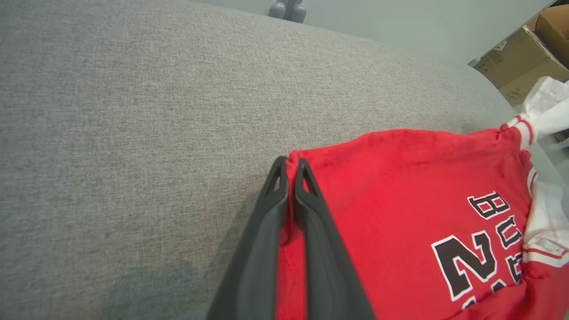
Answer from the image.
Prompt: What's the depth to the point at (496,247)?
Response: Roughly 7.2 in.

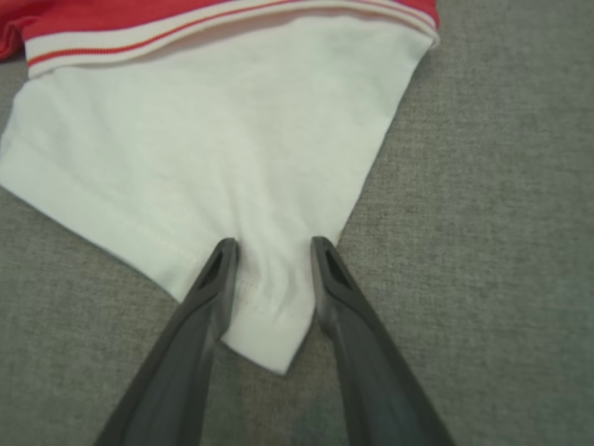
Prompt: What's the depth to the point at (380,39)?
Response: Roughly 4.6 in.

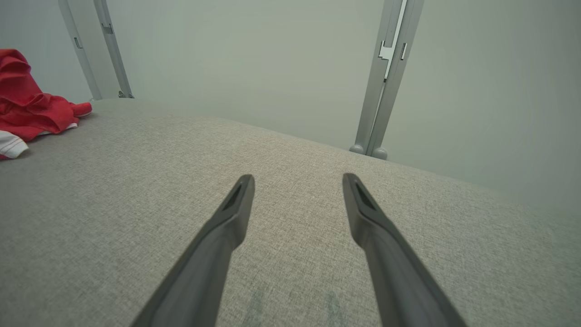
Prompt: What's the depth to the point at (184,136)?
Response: Roughly 12.4 in.

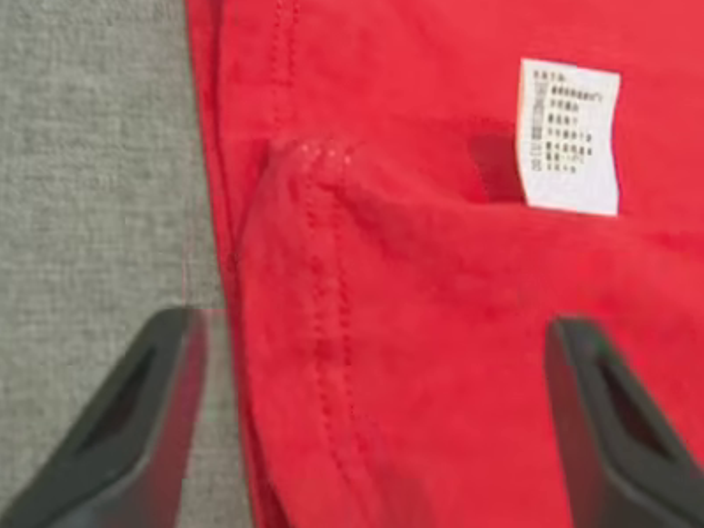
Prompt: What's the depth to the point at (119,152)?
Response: Roughly 6.1 in.

